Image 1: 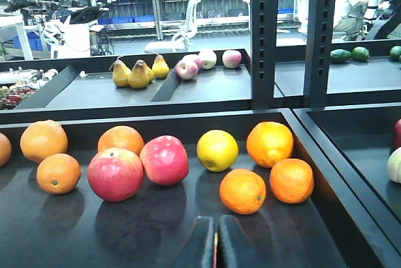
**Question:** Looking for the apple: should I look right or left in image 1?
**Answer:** Left

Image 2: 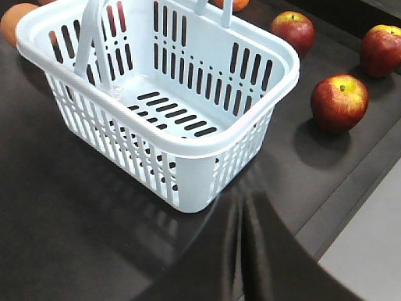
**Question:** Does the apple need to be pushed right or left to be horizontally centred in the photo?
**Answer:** Left

